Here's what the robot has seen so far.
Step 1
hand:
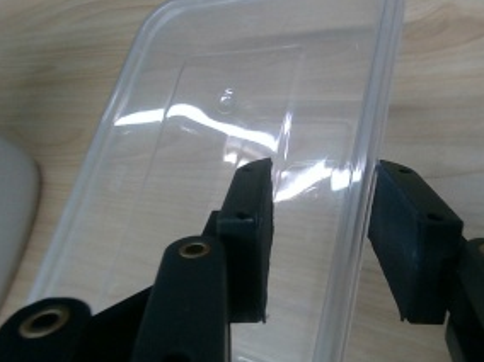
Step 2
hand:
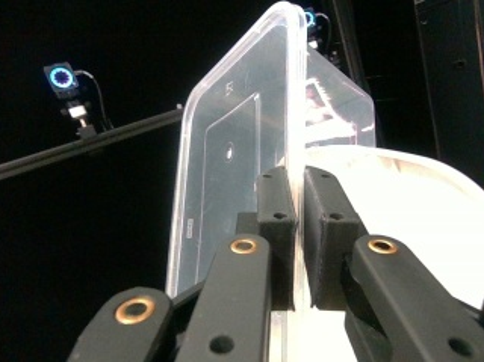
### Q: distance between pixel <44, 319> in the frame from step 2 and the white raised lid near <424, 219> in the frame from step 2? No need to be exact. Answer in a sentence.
The real-world distance between pixel <44, 319> in the frame from step 2 and the white raised lid near <424, 219> in the frame from step 2 is approximately 1238 millimeters.

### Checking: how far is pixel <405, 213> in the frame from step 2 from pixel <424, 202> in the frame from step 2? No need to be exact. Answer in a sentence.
The vector from pixel <405, 213> in the frame from step 2 to pixel <424, 202> in the frame from step 2 has a length of 20 millimeters.

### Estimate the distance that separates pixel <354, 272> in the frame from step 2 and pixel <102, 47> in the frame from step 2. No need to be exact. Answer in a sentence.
The vector from pixel <354, 272> in the frame from step 2 to pixel <102, 47> in the frame from step 2 has a length of 1190 millimeters.

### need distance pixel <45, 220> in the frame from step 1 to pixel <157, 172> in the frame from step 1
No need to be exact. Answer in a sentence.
The Euclidean distance from pixel <45, 220> in the frame from step 1 to pixel <157, 172> in the frame from step 1 measures 96 millimeters.

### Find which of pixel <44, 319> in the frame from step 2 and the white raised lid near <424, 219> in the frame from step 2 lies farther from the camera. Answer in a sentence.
Ranking pixel <44, 319> in the frame from step 2 and the white raised lid near <424, 219> in the frame from step 2 by depth, the farther comes out as pixel <44, 319> in the frame from step 2.

